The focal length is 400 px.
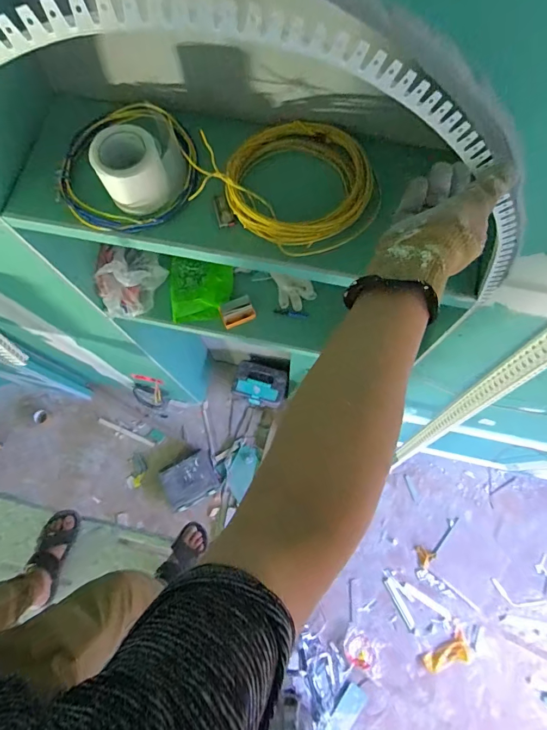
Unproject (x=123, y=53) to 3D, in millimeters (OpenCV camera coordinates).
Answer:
(-278, -576, 738)

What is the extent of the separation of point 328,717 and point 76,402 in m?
2.297

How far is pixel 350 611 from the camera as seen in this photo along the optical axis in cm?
222.7

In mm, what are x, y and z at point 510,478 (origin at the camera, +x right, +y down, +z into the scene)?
(1458, 696, 2452)

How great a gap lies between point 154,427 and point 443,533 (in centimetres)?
187.1

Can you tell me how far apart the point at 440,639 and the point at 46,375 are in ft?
9.122

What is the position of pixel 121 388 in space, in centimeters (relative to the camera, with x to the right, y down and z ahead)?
(-99.0, 15.1, 260.1)

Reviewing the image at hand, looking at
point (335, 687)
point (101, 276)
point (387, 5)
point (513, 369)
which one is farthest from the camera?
point (335, 687)

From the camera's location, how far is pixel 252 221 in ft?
2.335

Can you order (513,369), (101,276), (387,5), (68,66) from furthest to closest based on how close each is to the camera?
1. (101,276)
2. (68,66)
3. (513,369)
4. (387,5)

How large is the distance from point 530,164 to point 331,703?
102.41 inches

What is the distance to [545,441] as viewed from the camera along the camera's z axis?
1535 mm

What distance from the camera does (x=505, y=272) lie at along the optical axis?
0.590 metres

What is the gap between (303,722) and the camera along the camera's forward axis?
1.704 meters

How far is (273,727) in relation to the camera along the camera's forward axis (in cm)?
172.8

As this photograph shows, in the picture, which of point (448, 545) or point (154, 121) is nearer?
point (154, 121)

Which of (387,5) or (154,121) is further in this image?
(154,121)

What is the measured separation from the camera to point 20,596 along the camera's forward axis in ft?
3.297

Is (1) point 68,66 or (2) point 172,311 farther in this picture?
(2) point 172,311

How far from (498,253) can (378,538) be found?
7.212 feet

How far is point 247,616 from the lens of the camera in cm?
19.9

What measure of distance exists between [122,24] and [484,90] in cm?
30.5

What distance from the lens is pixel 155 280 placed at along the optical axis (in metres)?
1.168
